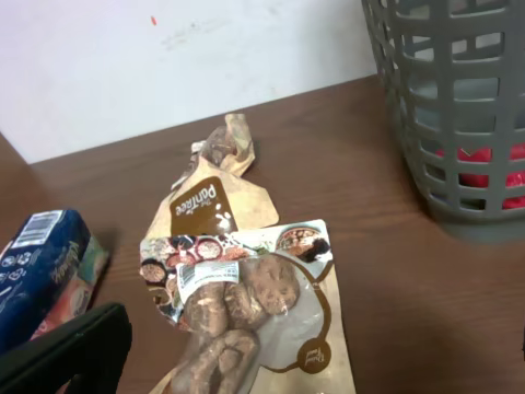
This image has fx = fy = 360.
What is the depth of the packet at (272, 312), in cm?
26.9
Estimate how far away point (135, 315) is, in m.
0.322
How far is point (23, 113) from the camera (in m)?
0.627
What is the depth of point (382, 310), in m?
0.266
